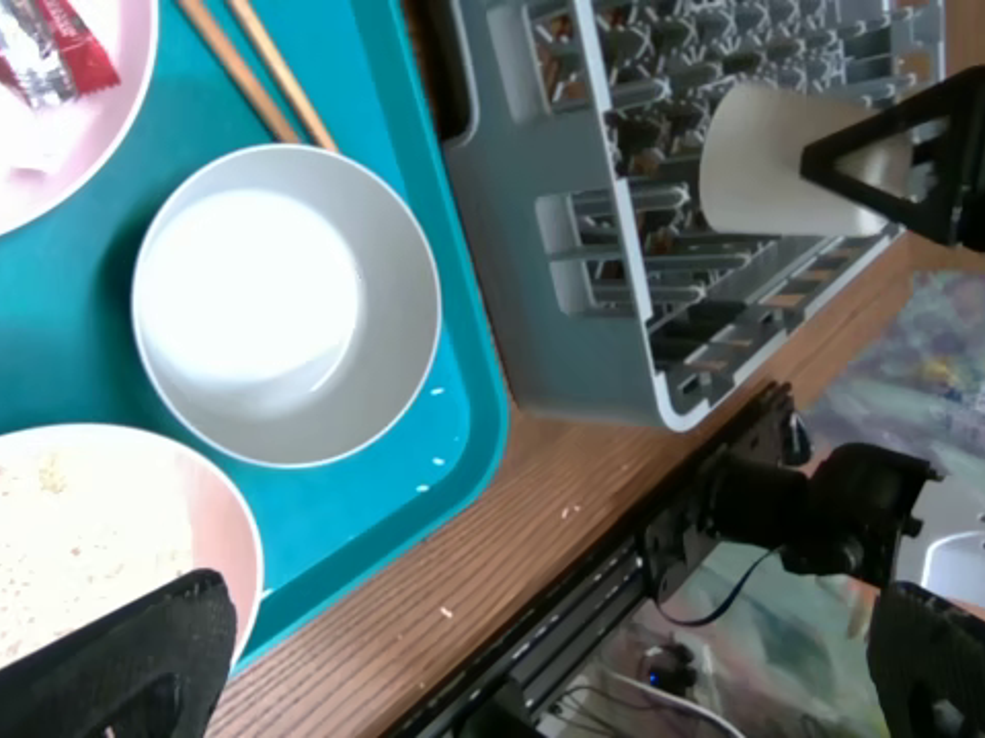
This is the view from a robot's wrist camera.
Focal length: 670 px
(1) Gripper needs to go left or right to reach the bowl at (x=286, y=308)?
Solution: left
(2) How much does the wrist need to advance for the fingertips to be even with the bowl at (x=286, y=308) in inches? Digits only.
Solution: 7.7
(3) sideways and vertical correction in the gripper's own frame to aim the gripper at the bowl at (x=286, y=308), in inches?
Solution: 4.5 left / 1.1 down
